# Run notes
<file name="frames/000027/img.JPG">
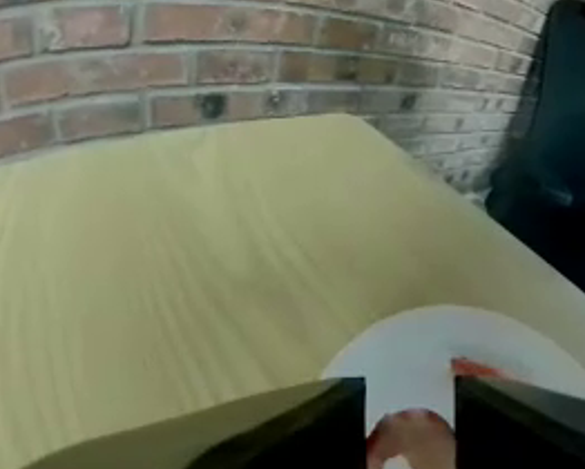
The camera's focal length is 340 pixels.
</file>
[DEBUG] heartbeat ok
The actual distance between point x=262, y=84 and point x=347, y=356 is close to 45.5 cm.
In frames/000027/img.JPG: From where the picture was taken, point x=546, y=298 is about 18.0 cm away.
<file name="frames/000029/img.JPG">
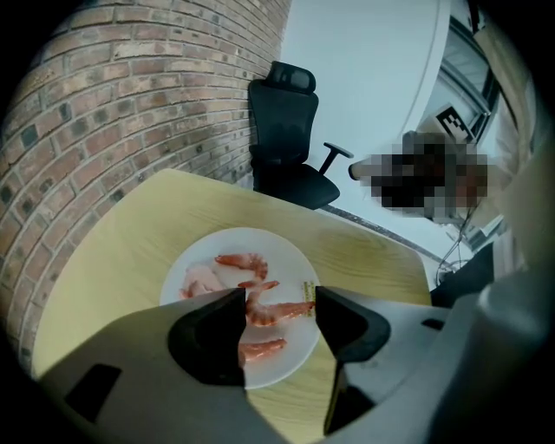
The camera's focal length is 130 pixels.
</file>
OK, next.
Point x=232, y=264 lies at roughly 12.7 cm from the camera.
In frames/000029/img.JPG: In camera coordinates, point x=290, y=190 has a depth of 76.0 cm.
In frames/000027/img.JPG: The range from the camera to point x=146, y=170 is 26.2 cm.
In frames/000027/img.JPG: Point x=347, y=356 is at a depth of 14.6 cm.
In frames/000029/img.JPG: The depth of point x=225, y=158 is 69.2 cm.
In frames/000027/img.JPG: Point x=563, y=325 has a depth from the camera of 16.3 cm.
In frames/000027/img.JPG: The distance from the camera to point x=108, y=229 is 21.5 cm.
